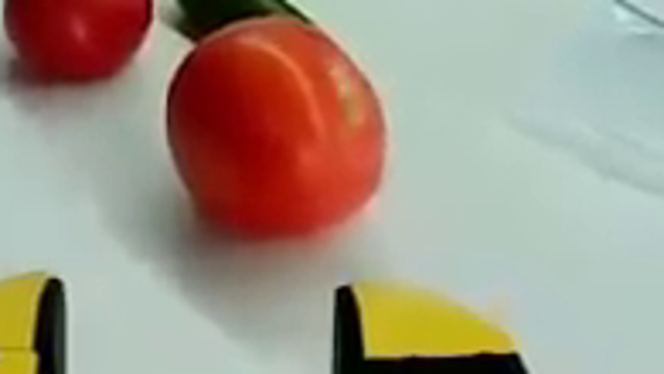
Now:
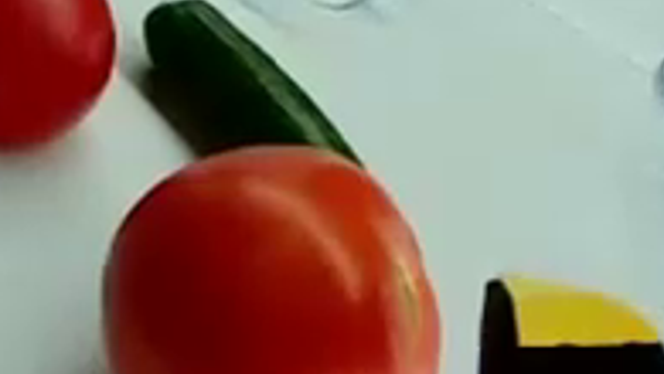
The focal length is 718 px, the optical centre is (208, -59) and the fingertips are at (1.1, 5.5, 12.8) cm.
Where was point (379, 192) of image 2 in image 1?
[329, 40]
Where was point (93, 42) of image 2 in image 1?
out of view
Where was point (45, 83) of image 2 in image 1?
[109, 30]
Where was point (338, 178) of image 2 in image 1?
[300, 32]
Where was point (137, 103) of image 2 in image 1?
[178, 38]
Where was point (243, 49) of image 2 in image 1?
out of view
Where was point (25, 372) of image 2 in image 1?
[126, 202]
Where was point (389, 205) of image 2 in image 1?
[337, 48]
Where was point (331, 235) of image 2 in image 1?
[298, 68]
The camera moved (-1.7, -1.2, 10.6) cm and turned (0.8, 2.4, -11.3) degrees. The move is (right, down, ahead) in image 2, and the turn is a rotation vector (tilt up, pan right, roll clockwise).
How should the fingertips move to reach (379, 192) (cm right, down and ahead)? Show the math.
In image 1: (329, 40)
Lens distortion: too large to triangulate
Depth ≈ 14.3 cm
Right of the camera ≈ 3.6 cm
Down from the camera ≈ 5.3 cm
From the fingertips = (right, down, depth) − fingertips = (3.6, 5.3, 14.3) − (1.1, 5.5, 12.8) = (2.5, -0.2, 1.5) cm
Is that point where the fingertips would close? no
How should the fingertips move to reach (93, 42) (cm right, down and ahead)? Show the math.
In image 1: out of view, so can't triangulate
Depth ≈ 22.2 cm
Right of the camera = (x − centre x) × depth ÷ focal length = (93 − 208) × 22.2 ÷ 718 = -3.6 cm
Down from the camera = (y − centre y) × depth ÷ focal length = (42 − (-59)) × 22.2 ÷ 718 = 3.1 cm
From the fingertips = (right, down, depth) − fingertips = (-3.6, 3.1, 22.2) − (1.1, 5.5, 12.8) = (-4.7, -2.4, 9.4) cm
Is that point where the fingertips would close? no
